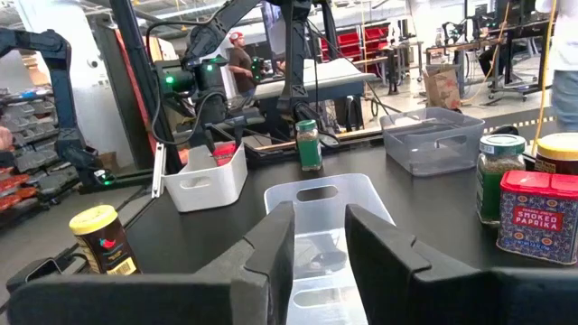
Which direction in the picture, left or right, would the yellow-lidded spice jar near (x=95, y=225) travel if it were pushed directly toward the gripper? right
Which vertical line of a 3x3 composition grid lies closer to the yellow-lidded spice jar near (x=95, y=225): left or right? left
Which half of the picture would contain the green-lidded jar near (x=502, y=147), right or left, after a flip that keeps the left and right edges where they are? right
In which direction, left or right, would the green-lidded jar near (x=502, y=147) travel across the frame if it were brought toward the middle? left
